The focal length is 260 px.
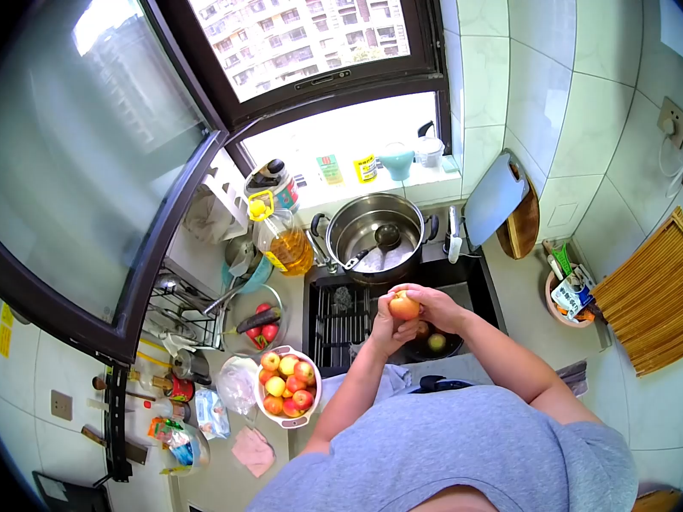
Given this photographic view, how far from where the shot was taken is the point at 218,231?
829mm

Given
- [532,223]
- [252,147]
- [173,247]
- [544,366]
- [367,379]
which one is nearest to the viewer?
[544,366]

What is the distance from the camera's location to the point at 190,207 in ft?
2.647

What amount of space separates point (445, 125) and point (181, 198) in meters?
0.856

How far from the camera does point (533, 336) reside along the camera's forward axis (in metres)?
0.665

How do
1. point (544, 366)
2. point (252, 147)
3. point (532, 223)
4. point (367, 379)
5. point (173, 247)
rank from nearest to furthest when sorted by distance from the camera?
point (544, 366) < point (367, 379) < point (532, 223) < point (173, 247) < point (252, 147)

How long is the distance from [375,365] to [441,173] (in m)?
0.706

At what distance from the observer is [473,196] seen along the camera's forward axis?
2.837 ft

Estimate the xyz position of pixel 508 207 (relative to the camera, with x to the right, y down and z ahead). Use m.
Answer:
(0.490, -0.144, 0.653)

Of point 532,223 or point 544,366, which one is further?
point 532,223

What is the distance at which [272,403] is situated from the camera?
65.5 centimetres

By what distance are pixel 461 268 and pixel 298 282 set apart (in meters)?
0.649

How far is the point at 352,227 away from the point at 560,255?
28.97 inches

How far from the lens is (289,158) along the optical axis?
862 mm

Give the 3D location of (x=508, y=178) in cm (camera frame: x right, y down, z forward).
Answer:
(50.4, -23.9, 65.6)

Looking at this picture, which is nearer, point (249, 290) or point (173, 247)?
point (173, 247)

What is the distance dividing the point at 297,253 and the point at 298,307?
200 millimetres

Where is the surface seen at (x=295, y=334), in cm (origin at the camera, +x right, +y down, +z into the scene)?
(-16.2, 27.0, 87.5)

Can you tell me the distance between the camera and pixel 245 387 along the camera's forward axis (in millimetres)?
713

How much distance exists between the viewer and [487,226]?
74.0 centimetres

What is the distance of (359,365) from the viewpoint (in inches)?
18.41

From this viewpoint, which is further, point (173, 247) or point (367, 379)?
point (173, 247)

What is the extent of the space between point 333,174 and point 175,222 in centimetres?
54.4
